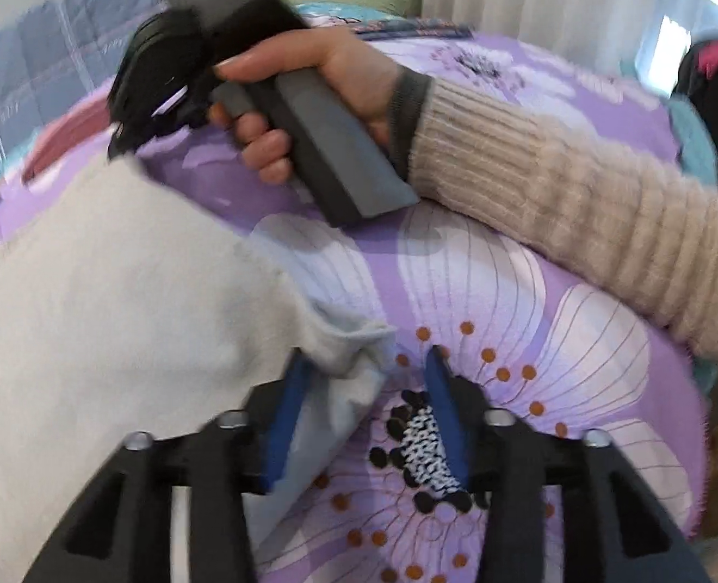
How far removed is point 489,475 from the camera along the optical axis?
0.213ft

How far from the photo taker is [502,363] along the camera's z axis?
0.12 m

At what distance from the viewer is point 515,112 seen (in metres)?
0.13

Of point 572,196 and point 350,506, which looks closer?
point 350,506

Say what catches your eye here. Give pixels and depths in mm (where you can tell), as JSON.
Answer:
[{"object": "bed", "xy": [563, 98], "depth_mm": 257}, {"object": "white garment", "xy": [100, 310]}]

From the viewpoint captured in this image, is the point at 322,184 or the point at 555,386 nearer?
the point at 555,386

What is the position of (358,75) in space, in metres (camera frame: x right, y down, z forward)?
(-0.001, -0.097, 0.127)

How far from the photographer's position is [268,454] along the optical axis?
0.229ft

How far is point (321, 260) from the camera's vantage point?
15.3 cm

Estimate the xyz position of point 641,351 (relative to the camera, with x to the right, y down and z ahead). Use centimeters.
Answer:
(13.3, 3.1, 11.5)

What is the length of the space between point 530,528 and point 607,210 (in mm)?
134

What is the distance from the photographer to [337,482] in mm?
103

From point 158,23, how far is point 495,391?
0.22m

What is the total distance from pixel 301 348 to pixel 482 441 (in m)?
0.07

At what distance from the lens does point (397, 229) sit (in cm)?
16.1

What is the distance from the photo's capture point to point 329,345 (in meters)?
0.11

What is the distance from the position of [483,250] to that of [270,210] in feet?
0.36

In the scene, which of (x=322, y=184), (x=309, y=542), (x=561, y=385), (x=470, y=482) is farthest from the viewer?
(x=322, y=184)
